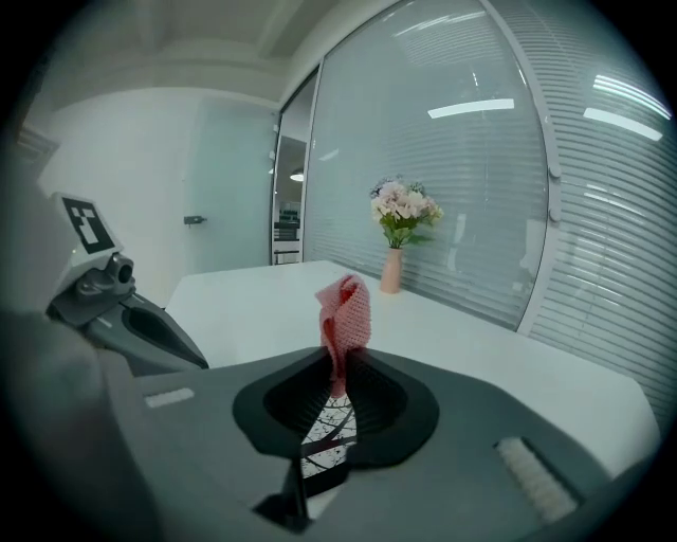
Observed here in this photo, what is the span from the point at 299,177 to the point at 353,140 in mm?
1452

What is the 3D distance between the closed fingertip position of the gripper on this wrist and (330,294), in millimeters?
34

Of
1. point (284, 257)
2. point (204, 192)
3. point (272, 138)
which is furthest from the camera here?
point (284, 257)

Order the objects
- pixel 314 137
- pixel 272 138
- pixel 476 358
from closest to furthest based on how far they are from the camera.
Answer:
pixel 476 358
pixel 314 137
pixel 272 138

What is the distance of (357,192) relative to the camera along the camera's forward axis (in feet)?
2.024

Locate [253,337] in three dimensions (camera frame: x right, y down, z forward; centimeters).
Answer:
(-14.0, 11.2, 22.6)

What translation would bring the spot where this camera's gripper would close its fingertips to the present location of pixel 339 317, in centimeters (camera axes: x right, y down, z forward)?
(0.6, -2.0, -0.3)

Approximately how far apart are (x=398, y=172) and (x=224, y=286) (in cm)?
63.6

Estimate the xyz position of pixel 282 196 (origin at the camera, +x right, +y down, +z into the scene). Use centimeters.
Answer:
(-70.0, -86.3, 177.8)

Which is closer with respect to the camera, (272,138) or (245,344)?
(245,344)

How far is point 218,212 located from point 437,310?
1861mm

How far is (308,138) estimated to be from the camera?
85.0cm

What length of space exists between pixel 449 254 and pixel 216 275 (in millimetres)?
711

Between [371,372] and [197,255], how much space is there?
1.871 metres

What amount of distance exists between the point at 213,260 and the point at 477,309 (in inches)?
77.24

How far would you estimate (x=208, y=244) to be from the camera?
1316 mm

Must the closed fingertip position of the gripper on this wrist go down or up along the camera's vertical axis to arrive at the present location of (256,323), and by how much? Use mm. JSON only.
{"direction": "down", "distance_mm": 48}

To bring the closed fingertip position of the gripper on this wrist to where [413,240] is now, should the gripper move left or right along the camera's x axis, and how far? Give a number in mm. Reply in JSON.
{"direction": "right", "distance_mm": 196}

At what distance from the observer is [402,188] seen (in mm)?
321

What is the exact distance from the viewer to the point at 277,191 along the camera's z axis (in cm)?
168.9

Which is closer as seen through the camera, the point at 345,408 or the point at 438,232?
the point at 345,408

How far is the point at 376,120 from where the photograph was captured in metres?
0.484

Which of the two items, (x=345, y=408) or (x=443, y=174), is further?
(x=443, y=174)

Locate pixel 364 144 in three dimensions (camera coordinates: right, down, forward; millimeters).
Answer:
(96, -498, 548)

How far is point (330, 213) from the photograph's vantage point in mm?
766

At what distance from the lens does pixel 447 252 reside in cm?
38.2

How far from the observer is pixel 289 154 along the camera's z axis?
1641 mm
